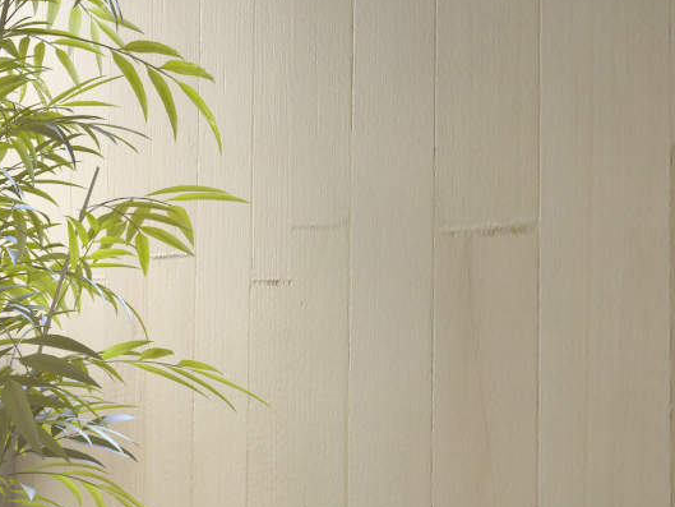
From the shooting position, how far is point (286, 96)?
1.74 m

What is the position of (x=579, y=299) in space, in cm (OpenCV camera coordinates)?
(27, 5, 124)

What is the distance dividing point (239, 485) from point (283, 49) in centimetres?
69

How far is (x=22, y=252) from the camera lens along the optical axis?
1.50m

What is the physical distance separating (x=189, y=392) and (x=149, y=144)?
18.9 inches

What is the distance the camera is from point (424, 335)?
1455mm

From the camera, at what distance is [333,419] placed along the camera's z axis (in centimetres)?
161

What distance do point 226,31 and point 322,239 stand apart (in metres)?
0.46

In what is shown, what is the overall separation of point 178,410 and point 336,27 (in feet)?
2.45

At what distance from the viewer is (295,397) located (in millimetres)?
1688

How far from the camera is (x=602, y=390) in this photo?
1212mm

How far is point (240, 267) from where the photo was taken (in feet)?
6.01

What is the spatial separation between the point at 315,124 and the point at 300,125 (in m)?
0.04

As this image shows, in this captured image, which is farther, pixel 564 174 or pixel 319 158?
pixel 319 158

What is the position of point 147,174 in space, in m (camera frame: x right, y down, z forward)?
(-0.36, -0.15, 2.12)

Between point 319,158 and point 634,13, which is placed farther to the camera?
point 319,158

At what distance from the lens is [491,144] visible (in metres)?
1.37

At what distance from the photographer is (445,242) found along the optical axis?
4.69 feet

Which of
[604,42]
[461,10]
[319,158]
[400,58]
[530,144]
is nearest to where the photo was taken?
[604,42]

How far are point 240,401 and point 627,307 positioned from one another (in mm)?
797

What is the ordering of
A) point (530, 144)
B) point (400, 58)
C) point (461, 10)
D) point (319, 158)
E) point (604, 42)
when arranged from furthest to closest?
1. point (319, 158)
2. point (400, 58)
3. point (461, 10)
4. point (530, 144)
5. point (604, 42)

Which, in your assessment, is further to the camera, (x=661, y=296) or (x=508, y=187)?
(x=508, y=187)

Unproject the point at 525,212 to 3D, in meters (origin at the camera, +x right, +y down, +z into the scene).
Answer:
(0.22, -0.05, 1.32)
